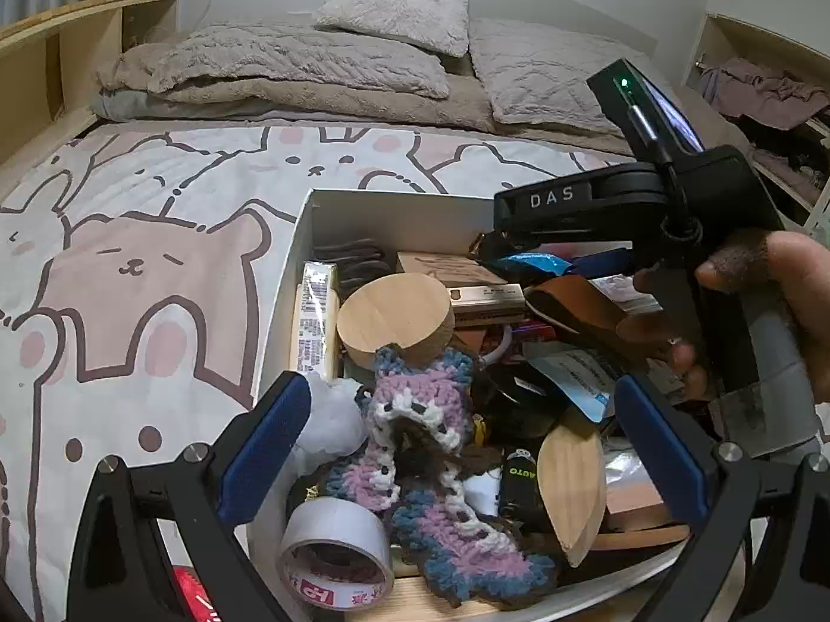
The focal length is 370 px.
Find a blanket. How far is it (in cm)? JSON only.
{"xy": [320, 64], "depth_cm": 62.3}
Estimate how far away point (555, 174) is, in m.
0.649
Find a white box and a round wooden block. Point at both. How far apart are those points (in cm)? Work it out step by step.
White box: at (296, 242), depth ≈ 20.2 cm
Round wooden block: at (394, 317), depth ≈ 19.6 cm
Difference in the image plane ≈ 7.4 cm
Depth difference = 20.2 - 19.6 = 0.6 cm
Distance = sqrt(difference in the image plane^2 + depth difference^2) = sqrt(7.4^2 + 0.6^2) = 7.4 cm
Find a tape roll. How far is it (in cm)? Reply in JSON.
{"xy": [335, 555], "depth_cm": 11.5}
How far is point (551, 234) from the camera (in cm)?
16.5
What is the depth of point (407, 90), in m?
0.692
